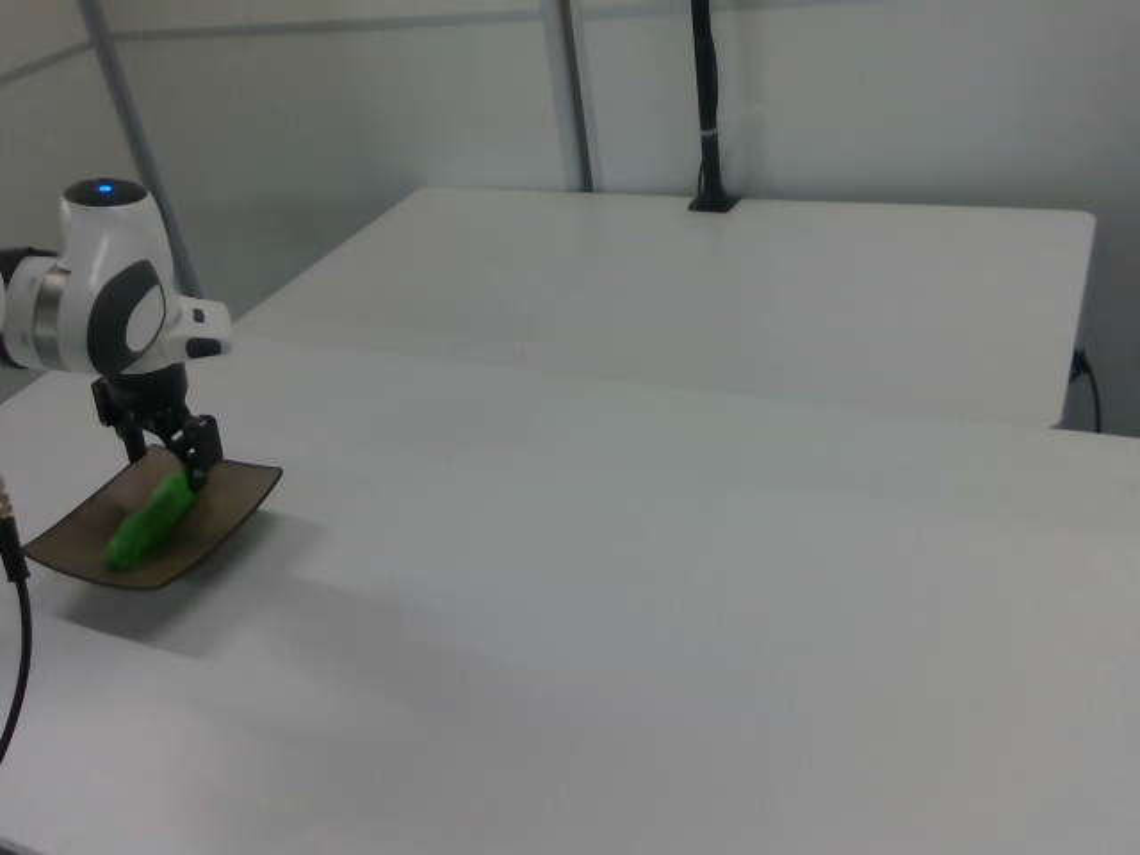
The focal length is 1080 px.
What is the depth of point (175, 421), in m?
1.106
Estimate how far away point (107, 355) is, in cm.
91.9
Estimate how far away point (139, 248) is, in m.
0.957
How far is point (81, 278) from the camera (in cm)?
90.5
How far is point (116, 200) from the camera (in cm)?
94.0
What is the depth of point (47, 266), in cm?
91.2
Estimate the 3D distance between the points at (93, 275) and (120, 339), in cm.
5.7
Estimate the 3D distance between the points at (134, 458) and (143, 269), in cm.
31.4
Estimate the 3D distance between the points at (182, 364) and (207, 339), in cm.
5.7
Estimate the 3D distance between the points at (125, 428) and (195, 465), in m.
0.085
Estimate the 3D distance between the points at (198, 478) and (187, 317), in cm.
19.0
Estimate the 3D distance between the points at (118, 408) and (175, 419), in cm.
11.5
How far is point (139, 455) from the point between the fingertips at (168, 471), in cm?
4.0
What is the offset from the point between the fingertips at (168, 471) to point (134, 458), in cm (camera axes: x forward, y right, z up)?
0.2, -3.8, 1.4
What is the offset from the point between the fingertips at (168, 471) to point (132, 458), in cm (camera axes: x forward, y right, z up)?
-0.1, -3.9, 1.4
